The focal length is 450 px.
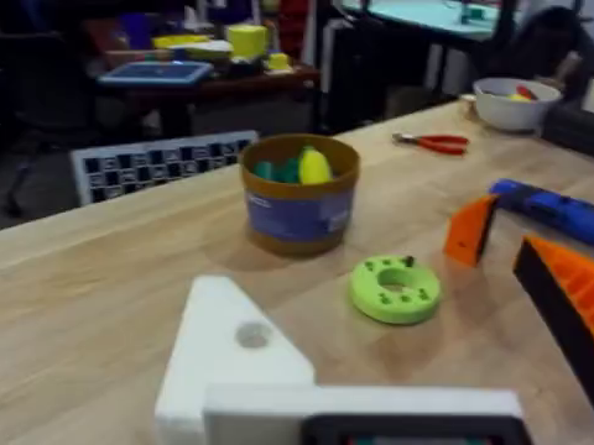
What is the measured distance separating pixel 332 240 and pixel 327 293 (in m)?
0.073

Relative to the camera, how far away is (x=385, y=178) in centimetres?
68.3

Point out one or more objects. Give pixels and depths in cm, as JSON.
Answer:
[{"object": "empty holder", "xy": [374, 297], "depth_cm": 42.2}]

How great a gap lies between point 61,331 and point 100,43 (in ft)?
6.561

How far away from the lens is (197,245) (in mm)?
534

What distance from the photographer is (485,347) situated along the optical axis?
1.298ft

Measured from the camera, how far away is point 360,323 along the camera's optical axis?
16.62 inches

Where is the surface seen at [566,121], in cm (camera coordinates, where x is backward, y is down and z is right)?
(-76.9, -17.4, 46.6)

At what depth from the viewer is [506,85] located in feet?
2.924

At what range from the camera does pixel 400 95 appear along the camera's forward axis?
2240mm

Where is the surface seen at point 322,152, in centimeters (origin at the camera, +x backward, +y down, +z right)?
(-56.0, -8.7, 3.2)

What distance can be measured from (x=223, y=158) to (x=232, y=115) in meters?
2.054

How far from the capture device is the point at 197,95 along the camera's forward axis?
147.5cm

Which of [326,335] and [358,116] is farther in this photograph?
[358,116]

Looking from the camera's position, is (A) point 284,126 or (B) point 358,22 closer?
(B) point 358,22

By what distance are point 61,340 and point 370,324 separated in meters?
0.281

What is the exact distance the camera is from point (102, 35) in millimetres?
2242

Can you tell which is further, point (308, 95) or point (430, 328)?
point (308, 95)
